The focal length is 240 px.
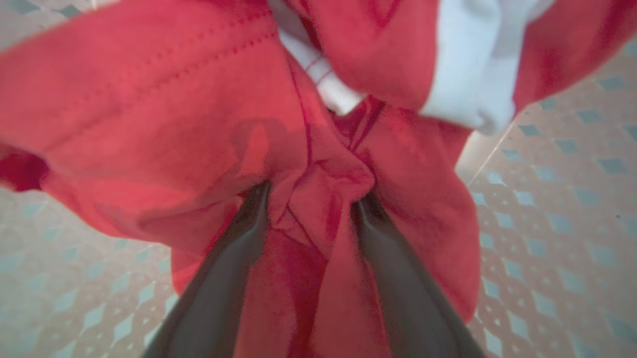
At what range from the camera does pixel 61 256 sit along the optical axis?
0.318ft

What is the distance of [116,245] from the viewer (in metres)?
0.114

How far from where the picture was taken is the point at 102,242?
4.36 inches
